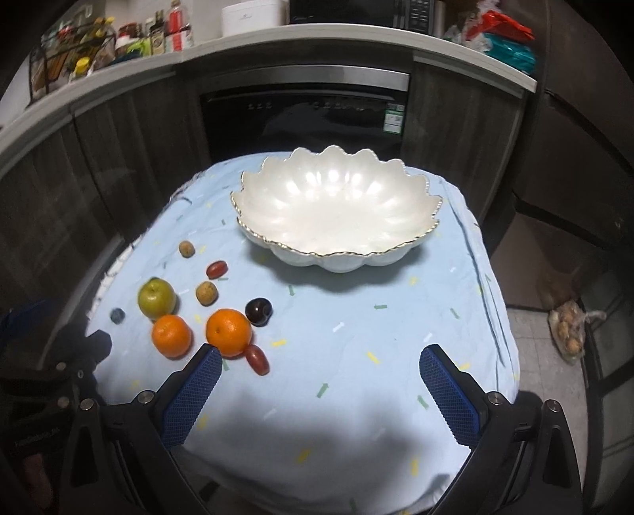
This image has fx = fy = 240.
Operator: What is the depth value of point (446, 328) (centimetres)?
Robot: 24.1 cm
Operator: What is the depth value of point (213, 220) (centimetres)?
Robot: 36.5 cm
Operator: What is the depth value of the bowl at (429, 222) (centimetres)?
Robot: 27.3 cm
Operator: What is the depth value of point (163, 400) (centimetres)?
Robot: 6.2 cm
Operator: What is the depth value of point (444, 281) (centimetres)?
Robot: 28.4 cm
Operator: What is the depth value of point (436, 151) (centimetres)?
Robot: 54.6 cm
